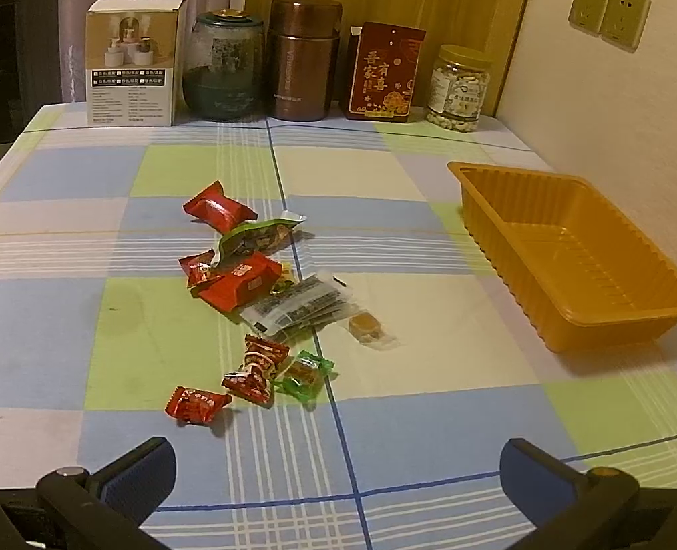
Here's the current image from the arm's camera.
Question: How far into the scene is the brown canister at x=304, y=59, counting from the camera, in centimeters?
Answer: about 71.0 cm

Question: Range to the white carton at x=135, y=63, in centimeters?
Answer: about 62.2 cm

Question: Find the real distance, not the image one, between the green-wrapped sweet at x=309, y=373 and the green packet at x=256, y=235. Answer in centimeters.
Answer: about 16.5 cm

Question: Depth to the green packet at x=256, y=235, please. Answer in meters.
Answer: about 0.459 m

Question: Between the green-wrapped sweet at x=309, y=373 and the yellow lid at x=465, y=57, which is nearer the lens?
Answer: the green-wrapped sweet

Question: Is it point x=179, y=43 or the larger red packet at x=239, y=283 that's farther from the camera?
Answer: point x=179, y=43

